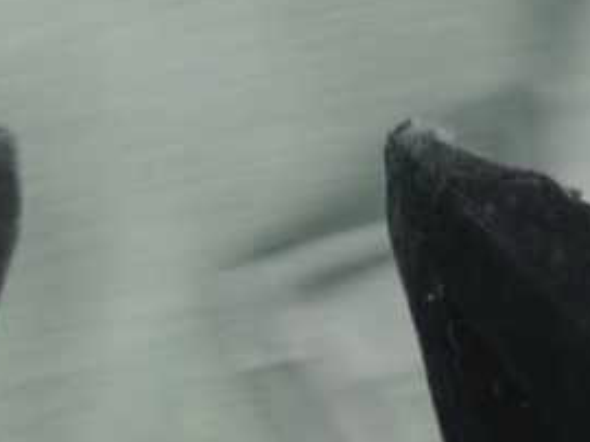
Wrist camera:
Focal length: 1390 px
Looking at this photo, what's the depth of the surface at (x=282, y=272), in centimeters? 28.1 centimeters
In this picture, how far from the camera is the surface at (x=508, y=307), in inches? 4.7 inches
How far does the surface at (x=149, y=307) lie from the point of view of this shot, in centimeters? 27.8 centimeters
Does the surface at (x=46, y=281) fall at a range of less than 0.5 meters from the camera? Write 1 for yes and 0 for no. 1
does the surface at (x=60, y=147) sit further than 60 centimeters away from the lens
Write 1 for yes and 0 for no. 0
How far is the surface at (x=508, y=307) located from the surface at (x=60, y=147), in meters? 0.163 meters
